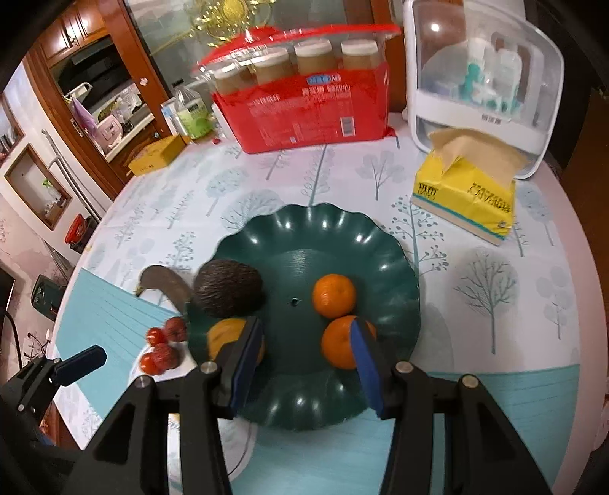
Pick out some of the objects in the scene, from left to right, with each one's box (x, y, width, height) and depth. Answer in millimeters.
white plate: [127, 342, 130, 153]; 178 mm
yellow box: [128, 135, 59, 41]; 475 mm
red cherry tomato: [140, 352, 20, 23]; 211 mm
red cherry tomato: [146, 327, 20, 20]; 229 mm
green plastic bottle: [176, 85, 37, 54]; 435 mm
dark green scalloped plate: [185, 203, 235, 227]; 191 mm
dark brown avocado: [193, 259, 70, 59]; 207 mm
red plastic jar package: [199, 24, 201, 129]; 280 mm
yellow round fruit: [207, 318, 58, 46]; 182 mm
orange tangerine: [312, 274, 44, 45]; 197 mm
orange tangerine: [321, 315, 56, 55]; 176 mm
yellow tissue pack: [411, 128, 116, 117]; 209 mm

